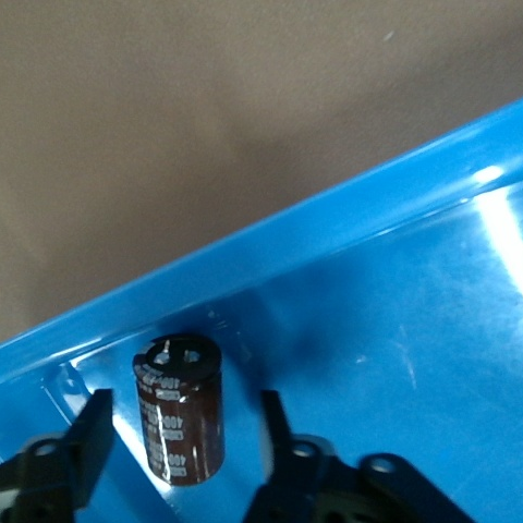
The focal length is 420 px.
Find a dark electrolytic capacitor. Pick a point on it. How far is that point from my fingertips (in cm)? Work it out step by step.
Where the fingertips would meet: pixel (185, 425), depth: about 16.4 cm
Dark electrolytic capacitor: pixel (178, 371), depth: about 13.1 cm
Ahead = object depth - fingertip depth = 13.1 - 16.4 = -3.3 cm
Right of the fingertips: about 0.0 cm
Down from the fingertips: about -3.0 cm
Straight-line distance = sqrt(ahead^2 + right^2 + down^2) = sqrt((-3.3)^2 + 0.0^2 + (-3.0)^2) = 4.5 cm
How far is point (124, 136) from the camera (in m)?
0.14
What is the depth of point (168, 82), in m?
0.12
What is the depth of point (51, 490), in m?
0.09
